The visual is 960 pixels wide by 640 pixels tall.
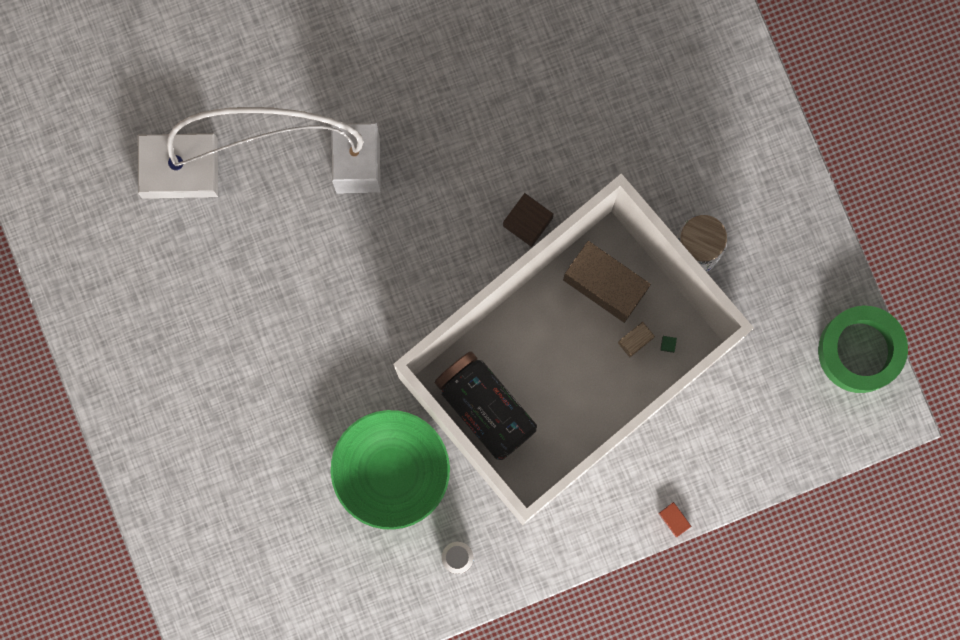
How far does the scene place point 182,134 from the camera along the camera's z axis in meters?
3.310

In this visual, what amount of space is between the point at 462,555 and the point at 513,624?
748 millimetres

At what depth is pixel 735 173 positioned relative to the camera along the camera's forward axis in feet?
10.992

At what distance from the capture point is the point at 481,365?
3.263 metres

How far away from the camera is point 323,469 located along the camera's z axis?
3.307m

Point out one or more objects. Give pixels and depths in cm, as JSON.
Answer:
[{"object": "block", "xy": [528, 219], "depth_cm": 329.4}]

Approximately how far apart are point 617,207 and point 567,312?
0.538ft

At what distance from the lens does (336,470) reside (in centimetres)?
326.5

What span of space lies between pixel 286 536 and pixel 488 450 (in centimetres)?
29.6

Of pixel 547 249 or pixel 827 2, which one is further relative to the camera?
pixel 827 2

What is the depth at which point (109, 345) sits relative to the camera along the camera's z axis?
332.5cm

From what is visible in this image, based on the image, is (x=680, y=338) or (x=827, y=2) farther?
(x=827, y=2)

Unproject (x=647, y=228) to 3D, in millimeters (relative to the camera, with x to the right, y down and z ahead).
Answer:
(218, -119, 3184)

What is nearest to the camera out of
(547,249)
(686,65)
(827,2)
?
(547,249)

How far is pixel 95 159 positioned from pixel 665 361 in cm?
82.7

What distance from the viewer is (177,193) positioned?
3.308 m

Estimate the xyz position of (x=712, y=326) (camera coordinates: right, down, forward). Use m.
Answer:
(0.314, 0.009, 3.306)

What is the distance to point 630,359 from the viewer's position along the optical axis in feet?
10.893
